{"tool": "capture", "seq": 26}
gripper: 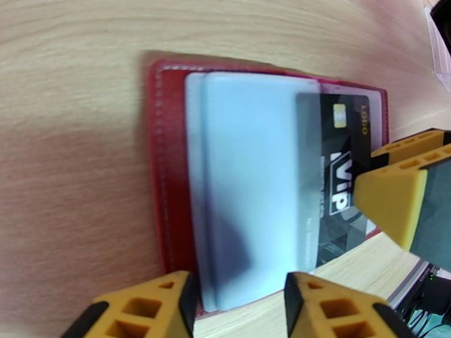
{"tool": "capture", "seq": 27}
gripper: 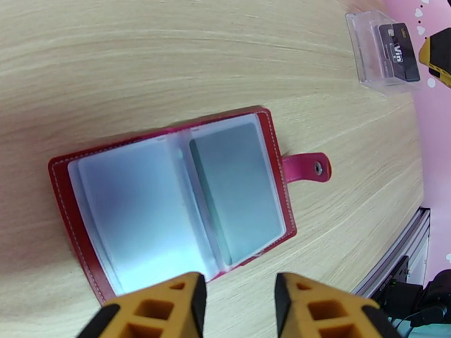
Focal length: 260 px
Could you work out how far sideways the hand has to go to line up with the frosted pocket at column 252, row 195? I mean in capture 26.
right: 0.4 cm
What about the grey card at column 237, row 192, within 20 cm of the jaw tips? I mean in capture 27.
yes
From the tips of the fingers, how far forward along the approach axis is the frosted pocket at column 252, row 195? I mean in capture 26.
2.1 cm
